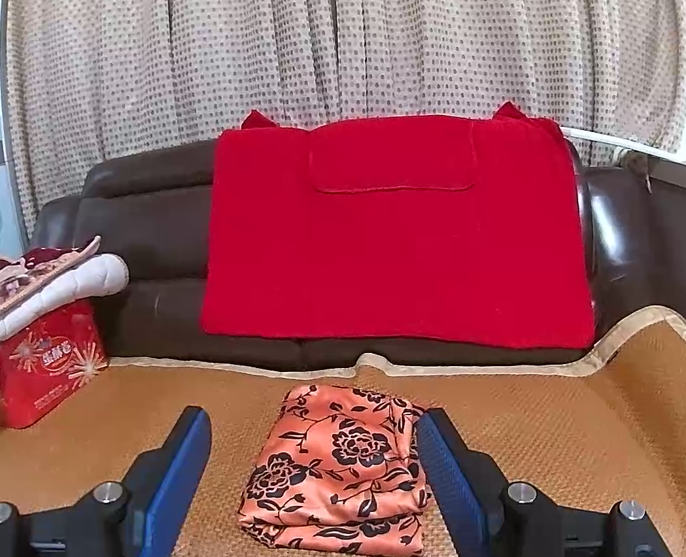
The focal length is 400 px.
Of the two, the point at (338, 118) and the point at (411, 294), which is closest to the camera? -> point at (411, 294)
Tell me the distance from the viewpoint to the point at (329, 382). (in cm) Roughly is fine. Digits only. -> 75
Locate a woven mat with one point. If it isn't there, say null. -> (630, 433)
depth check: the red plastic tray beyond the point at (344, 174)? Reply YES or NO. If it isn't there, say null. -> null
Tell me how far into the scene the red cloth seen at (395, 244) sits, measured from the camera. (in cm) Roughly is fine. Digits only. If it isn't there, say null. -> 85
